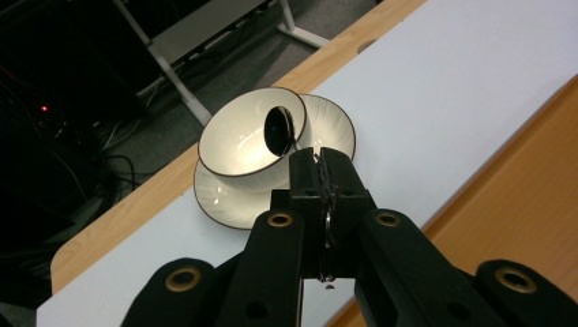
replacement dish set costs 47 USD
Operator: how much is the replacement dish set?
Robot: The replacement dish set costs 47 USD.
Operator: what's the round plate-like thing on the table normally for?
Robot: serving or holding food
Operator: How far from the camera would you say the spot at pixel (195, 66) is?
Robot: about 1.977 m
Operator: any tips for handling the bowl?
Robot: grip gently, it could chip or break
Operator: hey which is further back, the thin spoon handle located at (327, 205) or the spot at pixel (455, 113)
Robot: the spot at pixel (455, 113)
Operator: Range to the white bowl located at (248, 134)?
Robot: about 0.328 m
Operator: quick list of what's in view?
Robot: A white bowl with a dark rim on a matching plate, a spoon held in black gripper jaws, a white-topped table with wood edging, and some cables and metal legs on the floor behind.
